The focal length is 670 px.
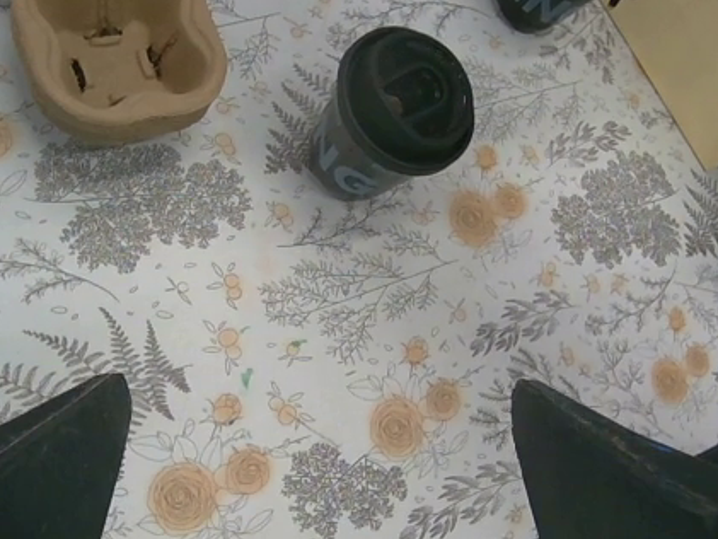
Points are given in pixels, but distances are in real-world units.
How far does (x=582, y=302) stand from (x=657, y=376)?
0.09m

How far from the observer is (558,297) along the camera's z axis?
1.756ft

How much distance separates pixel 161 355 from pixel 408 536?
19.8 centimetres

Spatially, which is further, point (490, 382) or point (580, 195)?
point (580, 195)

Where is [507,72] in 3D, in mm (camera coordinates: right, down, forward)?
(123, -163, 574)

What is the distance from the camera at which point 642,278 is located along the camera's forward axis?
581mm

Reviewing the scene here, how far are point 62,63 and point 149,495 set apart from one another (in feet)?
0.80

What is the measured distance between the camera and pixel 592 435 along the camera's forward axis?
10.7cm

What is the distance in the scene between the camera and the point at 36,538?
0.10 m

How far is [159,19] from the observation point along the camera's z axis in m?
0.41

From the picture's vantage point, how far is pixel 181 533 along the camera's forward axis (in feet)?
1.22

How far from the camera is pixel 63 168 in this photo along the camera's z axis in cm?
39.8

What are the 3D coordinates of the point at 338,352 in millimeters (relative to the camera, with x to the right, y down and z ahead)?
(-14, 55, 442)

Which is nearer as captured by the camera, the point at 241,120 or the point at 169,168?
the point at 169,168

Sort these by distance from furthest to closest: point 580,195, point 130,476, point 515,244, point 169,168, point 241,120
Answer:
point 580,195
point 515,244
point 241,120
point 169,168
point 130,476

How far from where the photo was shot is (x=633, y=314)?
1.854ft

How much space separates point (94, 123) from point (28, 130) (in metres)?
0.07

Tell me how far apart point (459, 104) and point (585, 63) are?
28.0cm

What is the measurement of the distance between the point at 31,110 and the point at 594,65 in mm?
475

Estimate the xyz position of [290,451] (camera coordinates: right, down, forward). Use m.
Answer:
(-0.043, 0.114, 0.410)

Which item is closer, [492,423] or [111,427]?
[111,427]

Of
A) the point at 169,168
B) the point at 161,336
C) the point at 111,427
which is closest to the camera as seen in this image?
the point at 111,427

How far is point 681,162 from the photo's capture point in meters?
0.64
